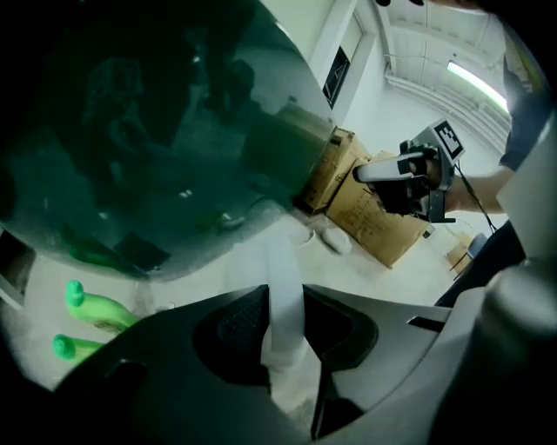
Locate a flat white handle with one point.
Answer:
(284, 301)

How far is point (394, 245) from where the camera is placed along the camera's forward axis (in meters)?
0.609

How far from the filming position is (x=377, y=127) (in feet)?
5.707

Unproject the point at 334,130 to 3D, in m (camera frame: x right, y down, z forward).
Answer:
(0.290, -0.480, 0.565)

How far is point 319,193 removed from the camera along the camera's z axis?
74.4 cm

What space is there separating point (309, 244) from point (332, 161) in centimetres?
45.7

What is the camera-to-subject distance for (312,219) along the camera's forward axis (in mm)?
833

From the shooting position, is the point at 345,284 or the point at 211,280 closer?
the point at 211,280

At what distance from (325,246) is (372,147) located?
8.469 ft

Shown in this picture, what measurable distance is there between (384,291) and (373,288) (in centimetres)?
8.0

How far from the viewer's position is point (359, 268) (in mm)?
596

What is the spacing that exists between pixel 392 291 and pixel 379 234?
33.5cm

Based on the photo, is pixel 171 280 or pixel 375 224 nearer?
pixel 171 280

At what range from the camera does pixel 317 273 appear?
19.94 inches

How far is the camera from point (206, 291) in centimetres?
32.9

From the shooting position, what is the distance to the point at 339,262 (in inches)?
23.24

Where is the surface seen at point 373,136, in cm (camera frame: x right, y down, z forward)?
(177.2, -162.0, 186.3)
